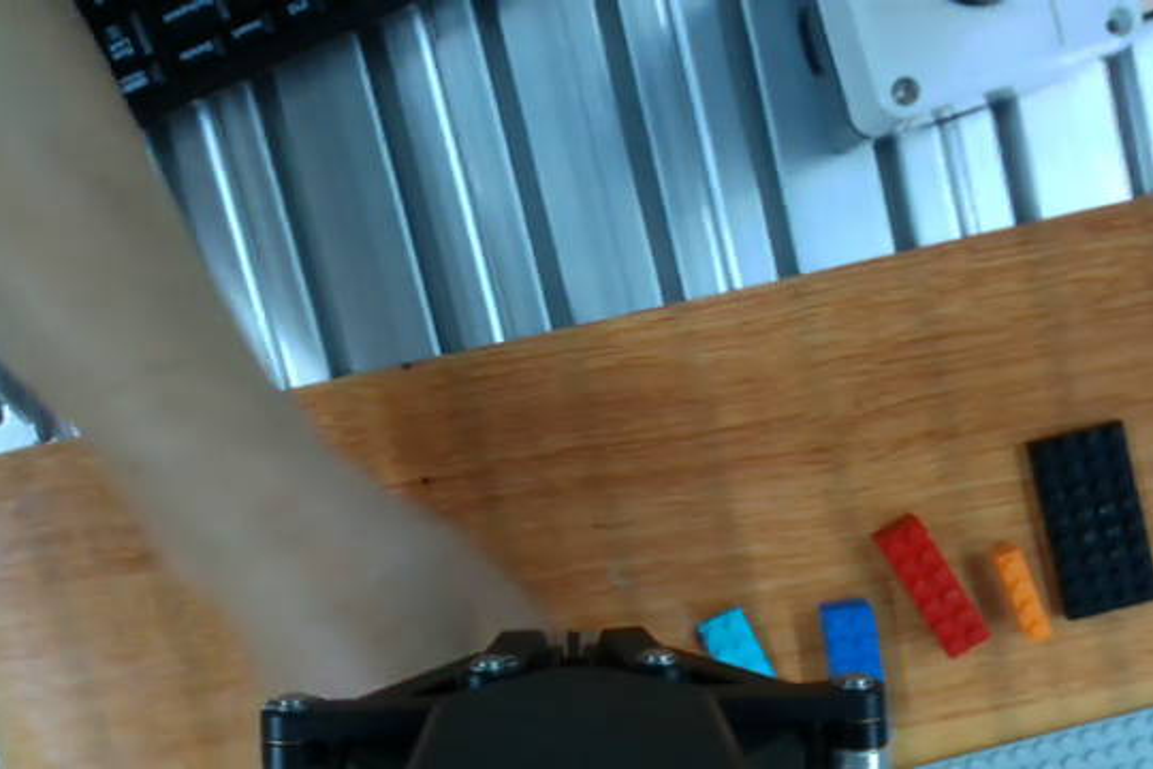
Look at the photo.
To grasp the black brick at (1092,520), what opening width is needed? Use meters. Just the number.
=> 0.033
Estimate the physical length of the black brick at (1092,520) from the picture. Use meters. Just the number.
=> 0.063
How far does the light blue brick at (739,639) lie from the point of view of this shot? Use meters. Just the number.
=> 0.336
